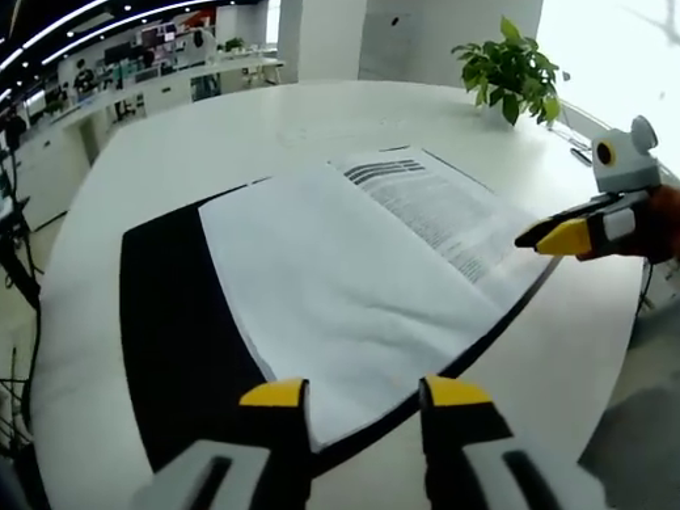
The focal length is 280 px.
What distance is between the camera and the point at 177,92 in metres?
1.584

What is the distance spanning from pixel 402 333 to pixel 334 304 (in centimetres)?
5.7

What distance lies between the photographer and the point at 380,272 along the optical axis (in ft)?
0.782

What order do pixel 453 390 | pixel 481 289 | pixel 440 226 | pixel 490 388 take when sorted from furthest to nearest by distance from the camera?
pixel 440 226 → pixel 481 289 → pixel 490 388 → pixel 453 390

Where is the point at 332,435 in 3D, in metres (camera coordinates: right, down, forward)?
(-0.007, 0.111, 0.144)

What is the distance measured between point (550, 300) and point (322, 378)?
0.781 feet

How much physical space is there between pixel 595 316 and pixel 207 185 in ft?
1.705

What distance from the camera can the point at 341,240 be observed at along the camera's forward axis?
0.872 ft

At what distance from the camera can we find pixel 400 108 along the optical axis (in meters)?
0.691

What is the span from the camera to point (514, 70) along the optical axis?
0.579 meters

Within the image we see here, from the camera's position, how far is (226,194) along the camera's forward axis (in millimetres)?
327

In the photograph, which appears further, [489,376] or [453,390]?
[489,376]

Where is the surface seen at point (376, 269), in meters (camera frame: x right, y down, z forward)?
(0.032, 0.013, 0.240)

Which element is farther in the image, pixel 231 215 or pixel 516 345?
pixel 231 215

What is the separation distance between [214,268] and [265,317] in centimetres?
7.9

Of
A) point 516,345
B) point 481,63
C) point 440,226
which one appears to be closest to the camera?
point 516,345

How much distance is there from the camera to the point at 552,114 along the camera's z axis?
0.639 m

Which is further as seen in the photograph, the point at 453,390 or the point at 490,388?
the point at 490,388

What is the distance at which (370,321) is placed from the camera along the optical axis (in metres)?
0.203

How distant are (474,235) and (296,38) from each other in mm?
2799

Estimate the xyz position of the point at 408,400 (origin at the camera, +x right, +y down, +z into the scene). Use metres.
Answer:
(0.044, 0.098, 0.163)

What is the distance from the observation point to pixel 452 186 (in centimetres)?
35.4

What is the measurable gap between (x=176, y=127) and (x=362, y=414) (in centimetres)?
72.6
